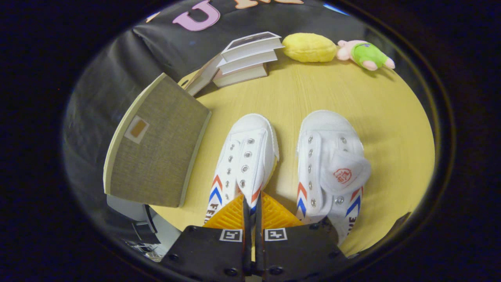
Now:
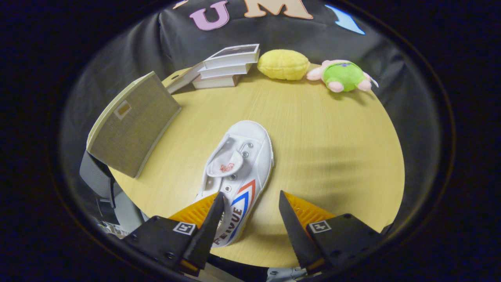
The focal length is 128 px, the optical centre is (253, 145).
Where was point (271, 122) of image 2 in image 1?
[333, 110]
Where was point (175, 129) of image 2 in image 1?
[215, 137]
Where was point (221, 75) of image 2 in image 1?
[247, 65]
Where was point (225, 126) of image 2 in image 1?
[283, 122]
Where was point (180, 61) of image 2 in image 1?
[183, 66]
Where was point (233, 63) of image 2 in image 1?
[257, 51]
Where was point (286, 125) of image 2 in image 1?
[349, 111]
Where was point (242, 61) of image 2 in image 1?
[267, 48]
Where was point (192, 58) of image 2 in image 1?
[196, 61]
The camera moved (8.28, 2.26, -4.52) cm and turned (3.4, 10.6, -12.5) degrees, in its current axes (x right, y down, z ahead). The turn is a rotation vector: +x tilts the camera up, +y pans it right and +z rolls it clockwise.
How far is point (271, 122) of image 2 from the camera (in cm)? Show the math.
Match in image 1: (333, 110)
Lens distortion: too large to triangulate
Estimated depth ≈ 26.6 cm
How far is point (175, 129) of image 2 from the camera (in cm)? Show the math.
Match in image 1: (215, 137)
Lens distortion: too large to triangulate
Estimated depth ≈ 30.4 cm
